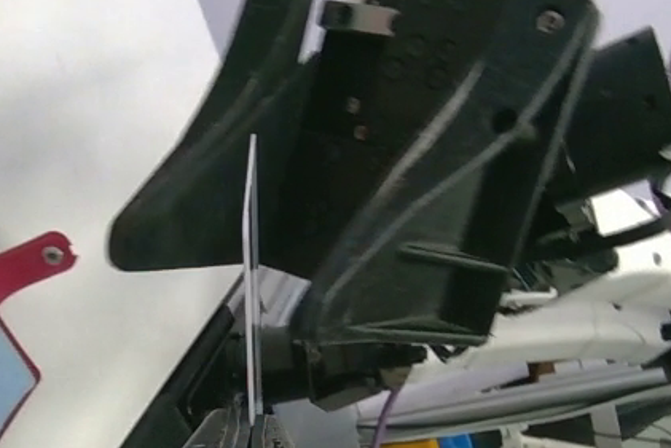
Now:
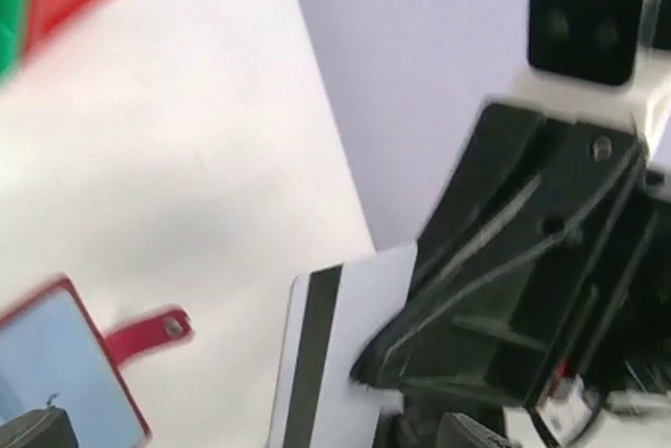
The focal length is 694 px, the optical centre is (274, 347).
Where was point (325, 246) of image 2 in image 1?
hidden
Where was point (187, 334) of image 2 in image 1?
[70, 261]
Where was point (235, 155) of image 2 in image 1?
[96, 55]
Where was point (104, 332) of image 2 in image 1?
out of view
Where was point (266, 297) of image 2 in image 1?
hidden
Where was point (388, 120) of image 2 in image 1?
hidden
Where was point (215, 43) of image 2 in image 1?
out of view
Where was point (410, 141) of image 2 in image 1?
hidden
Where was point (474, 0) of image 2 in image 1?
out of view
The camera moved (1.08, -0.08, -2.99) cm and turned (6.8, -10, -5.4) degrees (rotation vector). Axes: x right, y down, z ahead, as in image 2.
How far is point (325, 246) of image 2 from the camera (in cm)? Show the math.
Match in image 1: hidden, so can't triangulate
Estimated depth ~ 66.2 cm
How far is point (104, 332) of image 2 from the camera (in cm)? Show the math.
Match in image 1: out of view, so can't triangulate
Estimated depth ~ 38.1 cm
